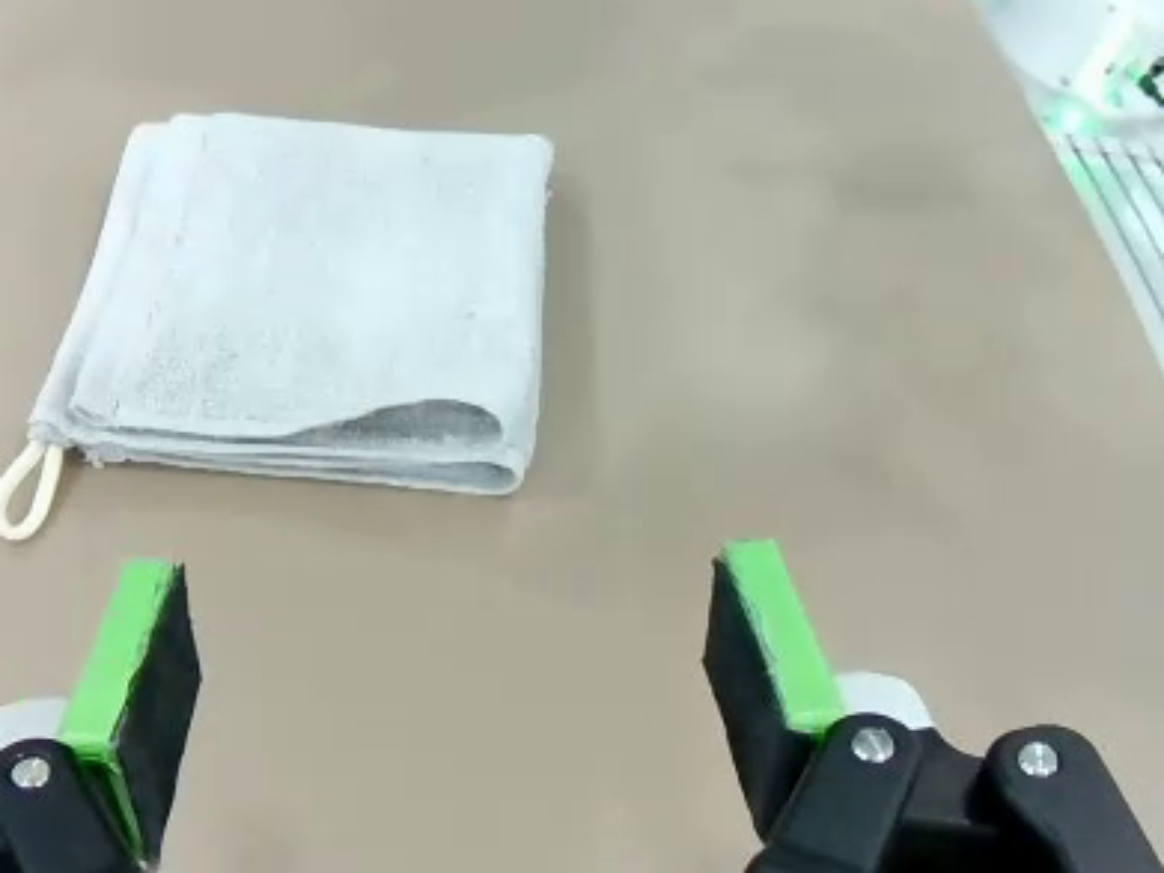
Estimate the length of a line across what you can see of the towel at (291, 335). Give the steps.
Actual size ≈ 18.1 cm
Edge pixels: (70, 324), (540, 349)
Apparent size = √((540 − 70)² + (349 − 324)²) = 471 px
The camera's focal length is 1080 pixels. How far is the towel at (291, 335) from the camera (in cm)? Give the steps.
Depth = focal length × actual size ÷ apparent size = 1080 × 18.1 ÷ 471 = 41.5 cm
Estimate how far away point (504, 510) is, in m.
0.361
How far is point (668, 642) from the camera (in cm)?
32.9
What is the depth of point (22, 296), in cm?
42.0
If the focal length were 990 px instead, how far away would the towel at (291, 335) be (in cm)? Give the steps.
Depth = focal length × actual size ÷ apparent size = 990 × 18.1 ÷ 471 = 38.0 cm
